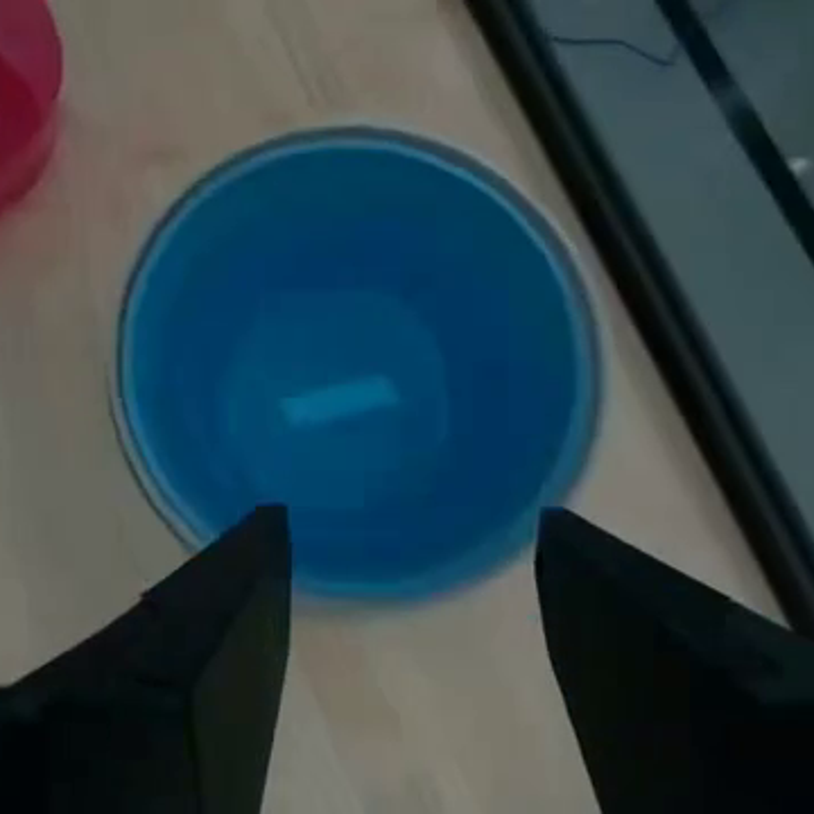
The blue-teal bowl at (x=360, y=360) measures 0.162m across.
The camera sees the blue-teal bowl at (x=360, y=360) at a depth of 0.304m.
